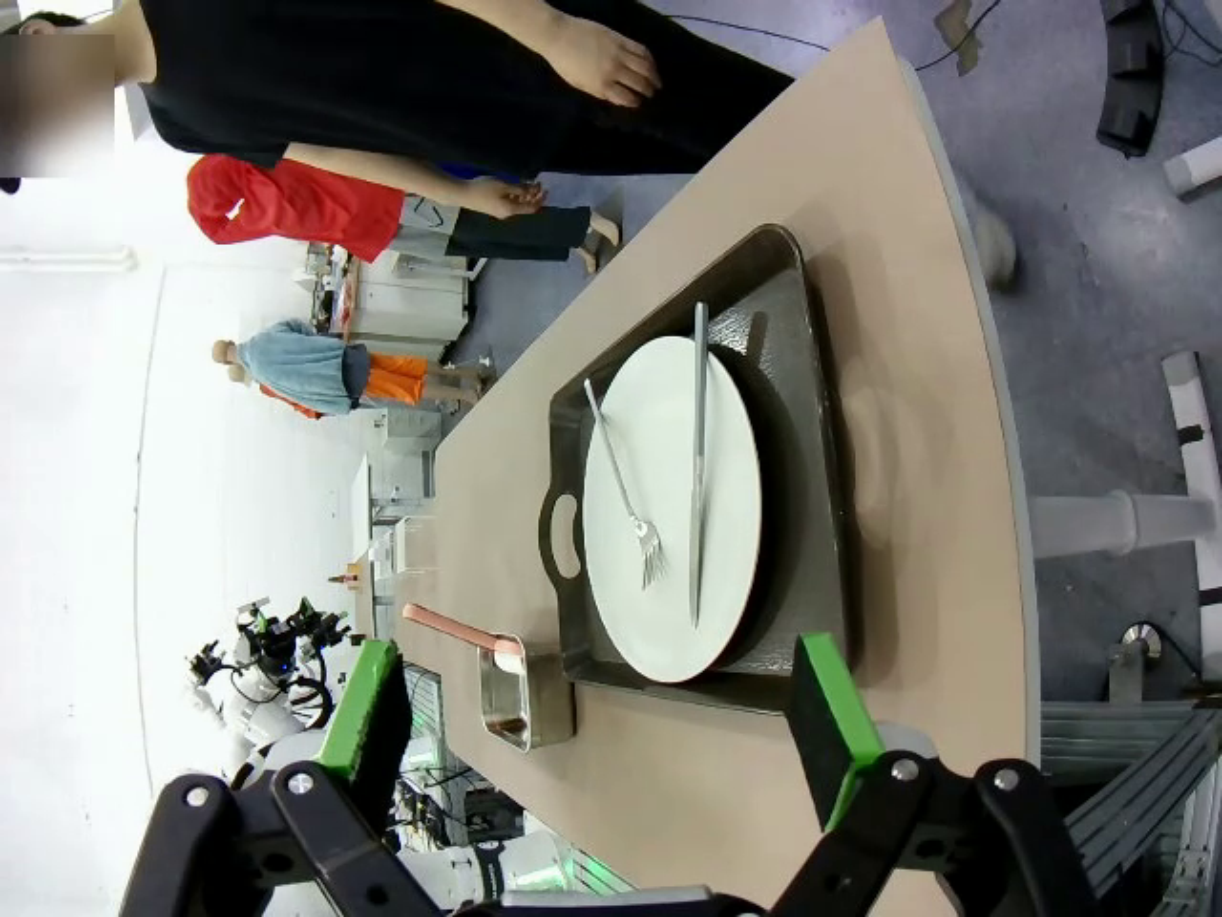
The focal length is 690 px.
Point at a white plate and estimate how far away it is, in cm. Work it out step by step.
Location: (652, 396)
Edges: (672, 339), (672, 681)
Apparent size = 681 - 339 = 342 px
True size ≈ 25.3 cm
Depth = focal length * true size / apparent size = 690 * 25.3 / 342 = 51.0 cm
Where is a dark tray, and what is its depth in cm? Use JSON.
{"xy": [766, 329], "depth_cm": 44.0}
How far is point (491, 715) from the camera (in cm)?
81.9
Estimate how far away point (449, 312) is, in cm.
393.0
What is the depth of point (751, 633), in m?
0.443
